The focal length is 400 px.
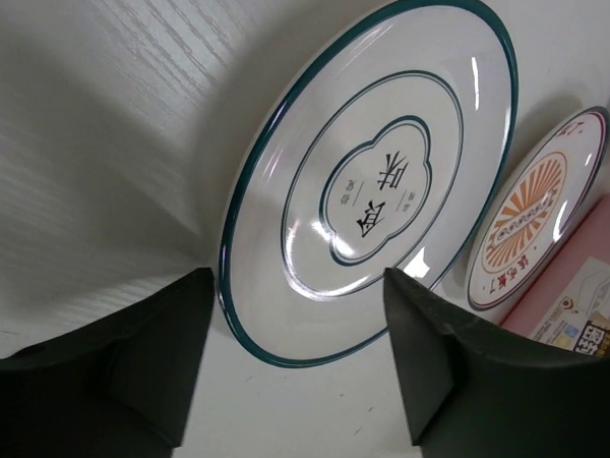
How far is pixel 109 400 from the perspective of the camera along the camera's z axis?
0.242ft

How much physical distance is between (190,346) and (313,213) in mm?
76

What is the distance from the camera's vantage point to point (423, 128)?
0.187m

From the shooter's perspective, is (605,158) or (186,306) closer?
(186,306)

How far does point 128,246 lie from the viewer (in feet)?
0.421

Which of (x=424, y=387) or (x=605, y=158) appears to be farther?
(x=605, y=158)

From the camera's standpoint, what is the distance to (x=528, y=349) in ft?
0.233

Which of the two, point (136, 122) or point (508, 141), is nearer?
point (136, 122)

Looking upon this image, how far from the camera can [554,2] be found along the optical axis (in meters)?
0.206

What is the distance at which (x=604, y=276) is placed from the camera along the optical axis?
423 mm

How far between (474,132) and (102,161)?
18.3 cm

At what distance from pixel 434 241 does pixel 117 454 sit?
0.208 metres

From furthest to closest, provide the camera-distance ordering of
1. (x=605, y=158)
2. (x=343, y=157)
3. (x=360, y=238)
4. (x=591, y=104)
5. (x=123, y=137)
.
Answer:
(x=605, y=158) → (x=591, y=104) → (x=360, y=238) → (x=343, y=157) → (x=123, y=137)

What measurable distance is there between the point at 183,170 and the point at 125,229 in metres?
0.026

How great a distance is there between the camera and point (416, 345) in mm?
100

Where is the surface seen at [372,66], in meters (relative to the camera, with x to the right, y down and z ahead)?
(0.025, -0.061, 0.149)

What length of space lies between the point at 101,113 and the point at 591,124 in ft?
1.089

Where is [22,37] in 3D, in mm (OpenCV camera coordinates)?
(-62, -42, 89)

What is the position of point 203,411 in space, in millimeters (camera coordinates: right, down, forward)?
(-50, 91, 197)

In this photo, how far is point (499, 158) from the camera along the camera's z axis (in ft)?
0.733

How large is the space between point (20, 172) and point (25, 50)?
0.029 m

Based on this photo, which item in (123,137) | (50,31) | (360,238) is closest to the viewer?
(50,31)

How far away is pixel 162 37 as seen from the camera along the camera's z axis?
0.105 metres
